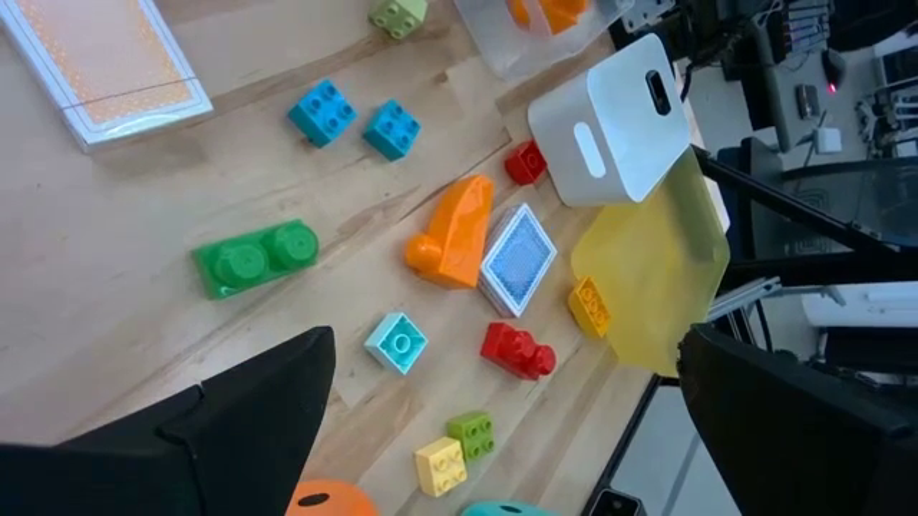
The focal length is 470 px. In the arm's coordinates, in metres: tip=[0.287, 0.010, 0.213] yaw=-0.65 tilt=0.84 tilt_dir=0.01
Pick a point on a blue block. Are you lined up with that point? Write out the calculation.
Blue block: pixel (323, 113)
Where the gripper would land if it went straight down: (231, 330)
Gap right in the picture ≈ 0.045 m
Gap up in the picture ≈ 0.144 m
Picture right, in the arm's axes = (cos(yaw), sin(yaw)) = (cos(-0.65), sin(-0.65)) = (0.796, -0.605)
Picture up, in the arm's axes = (-sin(yaw), cos(yaw)) = (0.605, 0.796)
Move = gap right × picture right + gap up × picture up = 0.045 × (0.796, -0.605) + 0.144 × (0.605, 0.796) = (0.123, 0.087) m
Target = tip + move = (0.287, 0.010) + (0.123, 0.087) = (0.410, 0.097) m
Distance to move = √(0.123² + 0.087²) = 0.151 m
Lined up (within 0.02 m)? 0.151 ≥ 0.02, so no
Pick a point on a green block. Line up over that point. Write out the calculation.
Green block: pixel (247, 260)
Where the gripper would land if it went straight down: (231, 330)
Gap right in the picture ≈ -0.003 m
Gap up in the picture ≈ 0.039 m
Picture right, in the arm's axes = (cos(yaw), sin(yaw)) = (cos(-0.65), sin(-0.65)) = (0.796, -0.605)
Picture up, in the arm's axes = (-sin(yaw), cos(yaw)) = (0.605, 0.796)
Move = gap right × picture right + gap up × picture up = -0.003 × (0.796, -0.605) + 0.039 × (0.605, 0.796) = (0.021, 0.033) m
Target = tip + move = (0.287, 0.010) + (0.021, 0.033) = (0.308, 0.043) m
Distance to move = √(0.021² + 0.033²) = 0.039 m
Lined up before the move (within 0.02 m)? 0.039 ≥ 0.02, so no
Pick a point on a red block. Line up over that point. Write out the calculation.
Red block: pixel (511, 350)
Where the gripper would land if it went straight down: (231, 330)
Gap right in the picture ≈ 0.216 m
Gap up in the picture ≈ -0.020 m
Picture right, in the arm's axes = (cos(yaw), sin(yaw)) = (cos(-0.65), sin(-0.65)) = (0.796, -0.605)
Picture up, in the arm's axes = (-sin(yaw), cos(yaw)) = (0.605, 0.796)
Move = gap right × picture right + gap up × picture up = 0.216 × (0.796, -0.605) + (-0.020) × (0.605, 0.796) = (0.160, -0.147) m
Target = tip + move = (0.287, 0.010) + (0.160, -0.147) = (0.447, -0.137) m
Distance to move = √(0.160² + (-0.147)²) = 0.217 m
Lined up before the move (within 0.02 m)? 0.217 ≥ 0.02, so no
